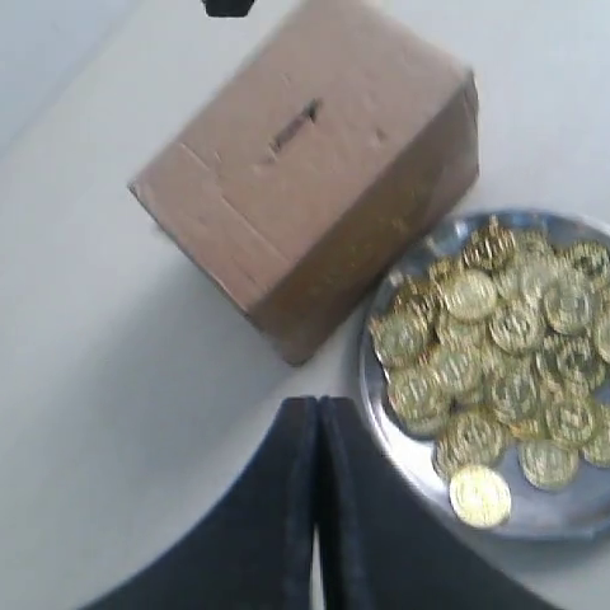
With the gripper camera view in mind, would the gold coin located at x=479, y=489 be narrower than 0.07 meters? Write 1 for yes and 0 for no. 1
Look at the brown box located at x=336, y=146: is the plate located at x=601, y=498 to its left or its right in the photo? Right.
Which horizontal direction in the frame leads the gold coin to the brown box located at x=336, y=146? Left.
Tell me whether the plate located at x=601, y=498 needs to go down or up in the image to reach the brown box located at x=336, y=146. Up.
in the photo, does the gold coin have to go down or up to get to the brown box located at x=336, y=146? Up.
